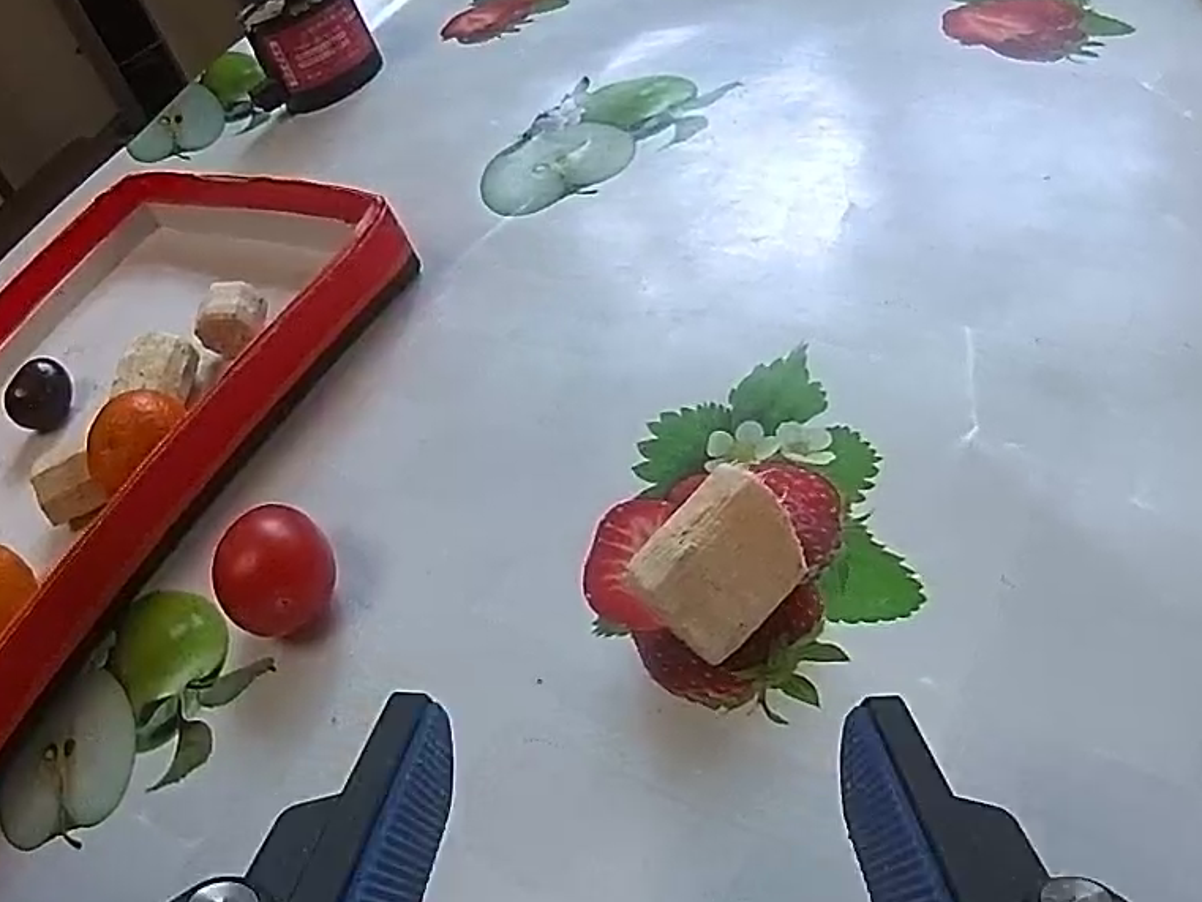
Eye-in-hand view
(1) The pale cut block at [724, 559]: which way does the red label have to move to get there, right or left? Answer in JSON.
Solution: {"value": "right"}
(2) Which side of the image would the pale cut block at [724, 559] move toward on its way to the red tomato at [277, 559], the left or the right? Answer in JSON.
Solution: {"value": "left"}
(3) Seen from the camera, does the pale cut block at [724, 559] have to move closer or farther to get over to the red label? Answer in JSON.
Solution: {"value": "farther"}
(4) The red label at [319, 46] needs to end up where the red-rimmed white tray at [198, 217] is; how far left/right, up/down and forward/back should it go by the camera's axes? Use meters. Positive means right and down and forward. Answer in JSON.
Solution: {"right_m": -0.036, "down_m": 0.098, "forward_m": -0.044}
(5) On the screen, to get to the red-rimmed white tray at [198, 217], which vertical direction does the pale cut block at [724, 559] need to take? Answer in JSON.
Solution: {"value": "up"}
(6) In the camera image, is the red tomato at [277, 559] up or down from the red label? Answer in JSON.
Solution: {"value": "down"}
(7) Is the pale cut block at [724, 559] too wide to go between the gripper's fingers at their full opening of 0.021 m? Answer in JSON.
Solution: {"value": true}
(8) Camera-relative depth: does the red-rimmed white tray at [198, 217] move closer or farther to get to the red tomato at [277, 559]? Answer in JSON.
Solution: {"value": "closer"}
